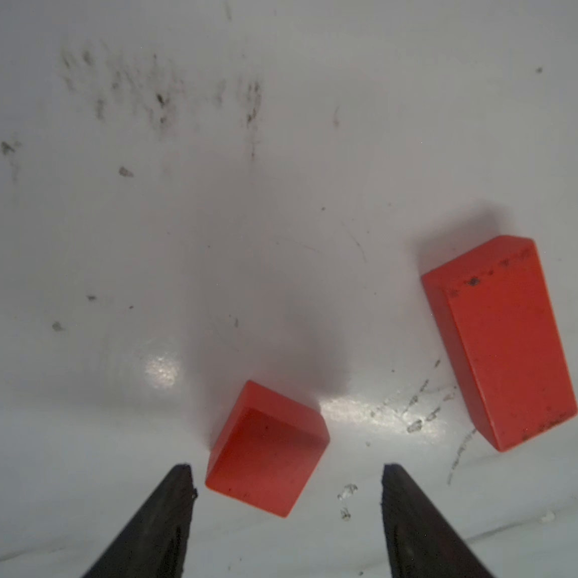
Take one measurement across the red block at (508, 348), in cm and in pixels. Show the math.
True size ≈ 6.1 cm
Edge pixels: (473, 249), (539, 433)
Size in the image = √((539 − 473)² + (433 − 249)²) = 195 px
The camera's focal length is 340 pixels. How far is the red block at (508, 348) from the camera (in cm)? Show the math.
Depth = focal length × true size ÷ size in the image = 340 × 6.1 ÷ 195 = 10.6 cm
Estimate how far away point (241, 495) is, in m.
0.102
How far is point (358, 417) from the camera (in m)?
0.121
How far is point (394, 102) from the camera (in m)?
0.097
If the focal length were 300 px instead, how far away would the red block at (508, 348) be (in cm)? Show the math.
Depth = focal length × true size ÷ size in the image = 300 × 6.1 ÷ 195 = 9.4 cm
